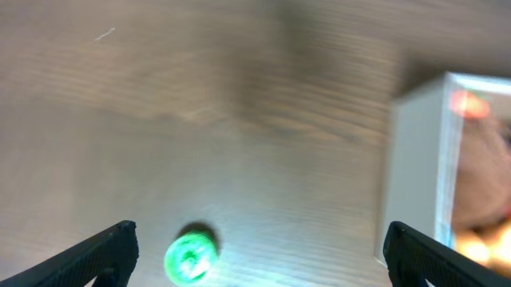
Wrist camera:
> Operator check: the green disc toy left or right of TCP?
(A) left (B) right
(A) left
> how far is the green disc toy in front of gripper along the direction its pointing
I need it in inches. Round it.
5 in.
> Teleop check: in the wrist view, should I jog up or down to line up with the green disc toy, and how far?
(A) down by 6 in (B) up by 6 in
(A) down by 6 in
